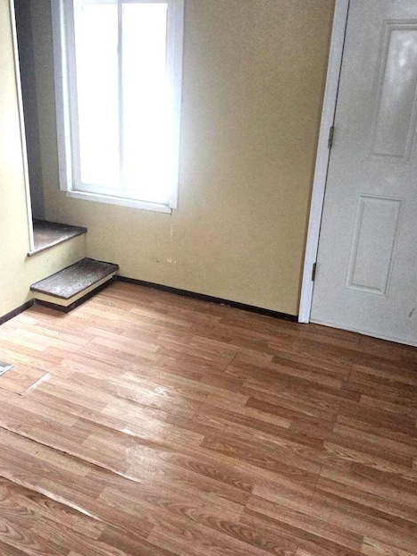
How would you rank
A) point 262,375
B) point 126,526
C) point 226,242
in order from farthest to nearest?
point 226,242
point 262,375
point 126,526

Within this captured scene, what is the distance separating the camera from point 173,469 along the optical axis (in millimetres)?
1849

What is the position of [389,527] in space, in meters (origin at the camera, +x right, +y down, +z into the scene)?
(0.63, 0.86, 1.69)

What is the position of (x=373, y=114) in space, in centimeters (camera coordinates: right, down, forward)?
(88, -87, 241)

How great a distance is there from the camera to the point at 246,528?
1.65 m

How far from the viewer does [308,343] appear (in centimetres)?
274

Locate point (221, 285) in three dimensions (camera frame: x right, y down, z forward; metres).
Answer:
(0.09, 0.04, 3.09)

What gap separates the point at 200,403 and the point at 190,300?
41.9 inches

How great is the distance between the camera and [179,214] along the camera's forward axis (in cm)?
302

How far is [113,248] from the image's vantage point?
3.31m

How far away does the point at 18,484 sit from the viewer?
174 centimetres

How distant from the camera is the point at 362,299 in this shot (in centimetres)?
279

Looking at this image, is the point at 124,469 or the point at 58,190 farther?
the point at 58,190

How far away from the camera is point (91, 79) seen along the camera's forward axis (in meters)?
2.94

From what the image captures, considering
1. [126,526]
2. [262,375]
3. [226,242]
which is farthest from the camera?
[226,242]

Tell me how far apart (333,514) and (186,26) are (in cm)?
252

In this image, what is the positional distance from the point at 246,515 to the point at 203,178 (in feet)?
6.14

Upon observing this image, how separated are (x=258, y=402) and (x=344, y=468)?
476 millimetres

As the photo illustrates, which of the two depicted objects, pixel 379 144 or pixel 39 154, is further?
pixel 39 154

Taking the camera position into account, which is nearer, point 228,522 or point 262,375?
point 228,522

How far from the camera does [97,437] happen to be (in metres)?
1.97

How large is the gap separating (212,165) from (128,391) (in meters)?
1.42

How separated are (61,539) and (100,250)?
2108mm
